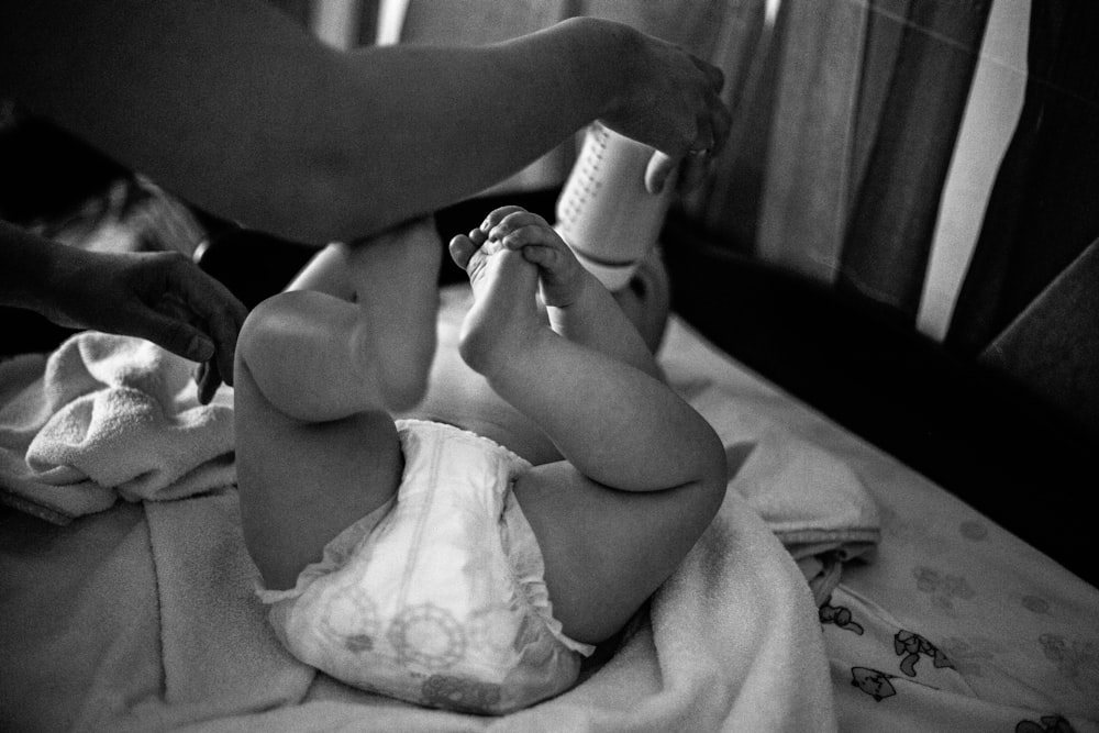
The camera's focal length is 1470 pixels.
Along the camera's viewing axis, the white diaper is 926 millimetres out.
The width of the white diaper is 217 millimetres.
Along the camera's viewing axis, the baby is 968 millimetres out.
